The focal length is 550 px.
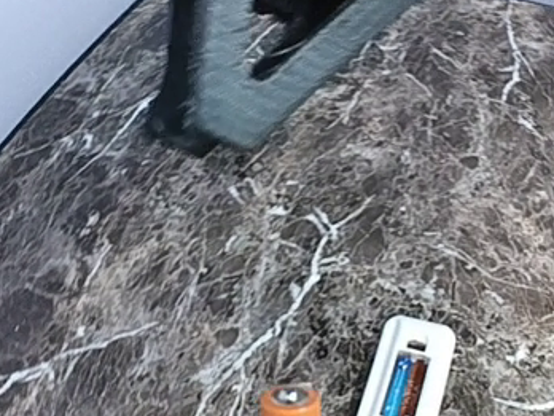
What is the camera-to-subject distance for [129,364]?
1.232ft

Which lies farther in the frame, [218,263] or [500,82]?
[500,82]

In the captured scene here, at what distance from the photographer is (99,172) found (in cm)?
49.9

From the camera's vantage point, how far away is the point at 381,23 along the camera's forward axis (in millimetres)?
118

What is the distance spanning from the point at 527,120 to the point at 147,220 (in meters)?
0.355

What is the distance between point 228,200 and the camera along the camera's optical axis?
457 millimetres

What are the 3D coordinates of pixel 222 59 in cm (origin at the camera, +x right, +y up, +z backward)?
(-1.2, 3.1, -11.2)

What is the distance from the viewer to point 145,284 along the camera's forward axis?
0.416 meters

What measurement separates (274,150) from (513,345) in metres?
0.260

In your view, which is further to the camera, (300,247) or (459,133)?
(459,133)

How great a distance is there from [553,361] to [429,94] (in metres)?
0.278

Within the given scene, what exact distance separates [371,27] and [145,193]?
0.383 m

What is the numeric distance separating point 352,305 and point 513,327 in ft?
0.381

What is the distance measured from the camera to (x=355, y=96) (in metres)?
0.515

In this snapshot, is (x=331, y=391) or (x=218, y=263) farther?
(x=218, y=263)

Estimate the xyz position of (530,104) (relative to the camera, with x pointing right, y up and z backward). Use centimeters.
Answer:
(24.4, 9.9, -48.0)

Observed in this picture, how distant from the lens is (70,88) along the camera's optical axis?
23.32 inches

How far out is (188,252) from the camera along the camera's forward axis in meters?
0.429

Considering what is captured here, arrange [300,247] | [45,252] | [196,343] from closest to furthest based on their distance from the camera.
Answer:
[196,343] < [300,247] < [45,252]

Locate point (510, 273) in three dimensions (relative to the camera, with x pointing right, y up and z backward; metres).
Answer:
(0.172, -0.049, -0.378)

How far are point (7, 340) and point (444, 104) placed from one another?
44.0cm

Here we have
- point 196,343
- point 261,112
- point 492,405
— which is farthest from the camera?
point 196,343

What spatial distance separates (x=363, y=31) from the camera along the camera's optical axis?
11.8 cm
